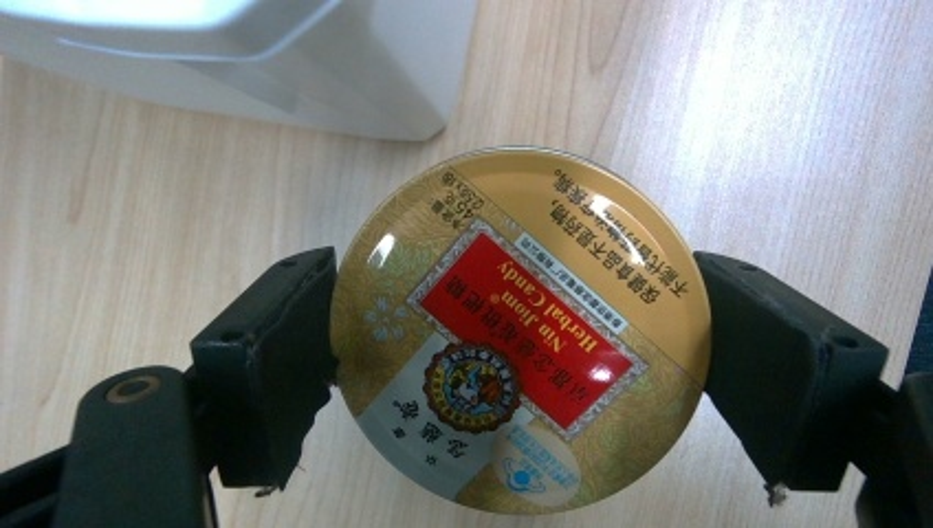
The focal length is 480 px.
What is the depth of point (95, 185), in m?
0.223
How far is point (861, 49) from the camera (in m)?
0.164
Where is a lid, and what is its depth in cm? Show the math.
Pixel: (520, 320)
Edges: (333, 330), (709, 330)
Size in the image = 709 - 333 = 376 px
True size ≈ 6.8 cm
Depth = focal length × true size / size in the image = 480 × 6.8 / 376 = 8.7 cm
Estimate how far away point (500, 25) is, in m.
0.186
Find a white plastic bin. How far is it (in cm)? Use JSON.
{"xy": [344, 67], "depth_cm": 10.3}
